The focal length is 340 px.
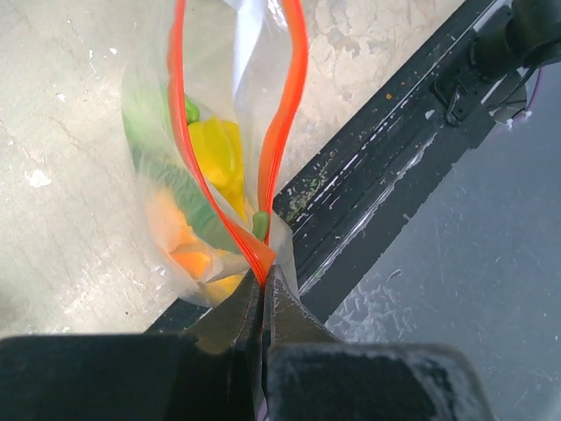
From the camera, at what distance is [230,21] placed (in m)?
0.392

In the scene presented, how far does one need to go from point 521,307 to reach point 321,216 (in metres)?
0.338

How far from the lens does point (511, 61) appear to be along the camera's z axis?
43.4 cm

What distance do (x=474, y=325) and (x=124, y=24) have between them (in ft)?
1.869

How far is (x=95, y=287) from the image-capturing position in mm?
339

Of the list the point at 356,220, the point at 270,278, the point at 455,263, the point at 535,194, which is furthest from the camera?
the point at 535,194

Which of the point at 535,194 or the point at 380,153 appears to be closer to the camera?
the point at 380,153

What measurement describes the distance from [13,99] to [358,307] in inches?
16.87

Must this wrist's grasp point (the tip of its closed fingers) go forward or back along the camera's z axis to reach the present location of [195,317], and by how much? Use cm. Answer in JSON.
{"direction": "forward", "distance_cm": 21.7}

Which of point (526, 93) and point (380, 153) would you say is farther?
point (526, 93)

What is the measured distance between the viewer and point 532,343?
1.617 feet

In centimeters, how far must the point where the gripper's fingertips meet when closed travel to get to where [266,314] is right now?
5.8

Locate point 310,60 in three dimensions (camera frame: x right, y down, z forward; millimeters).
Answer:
(32, -188, 420)

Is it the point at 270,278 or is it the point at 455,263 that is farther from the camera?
the point at 455,263

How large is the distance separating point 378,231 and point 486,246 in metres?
0.176

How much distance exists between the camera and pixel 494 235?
1.581ft

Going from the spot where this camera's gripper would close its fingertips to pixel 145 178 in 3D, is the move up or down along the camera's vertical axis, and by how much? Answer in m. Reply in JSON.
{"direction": "up", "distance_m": 0.061}

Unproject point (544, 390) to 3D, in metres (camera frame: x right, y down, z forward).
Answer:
(0.381, 0.260, 0.496)

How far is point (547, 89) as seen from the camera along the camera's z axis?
526 mm

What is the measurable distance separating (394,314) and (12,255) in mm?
422

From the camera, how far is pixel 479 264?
0.472 metres

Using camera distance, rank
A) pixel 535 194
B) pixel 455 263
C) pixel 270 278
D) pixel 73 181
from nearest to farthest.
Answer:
pixel 270 278 < pixel 73 181 < pixel 455 263 < pixel 535 194

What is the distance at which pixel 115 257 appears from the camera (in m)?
0.346

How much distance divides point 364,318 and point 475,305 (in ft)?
0.568

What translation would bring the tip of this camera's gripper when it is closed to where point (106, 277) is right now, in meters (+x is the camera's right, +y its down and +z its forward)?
(-0.173, 0.040, 0.195)

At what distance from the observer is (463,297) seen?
461 millimetres

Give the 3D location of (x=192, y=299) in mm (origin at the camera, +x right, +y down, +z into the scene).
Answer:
(-100, 93, 366)
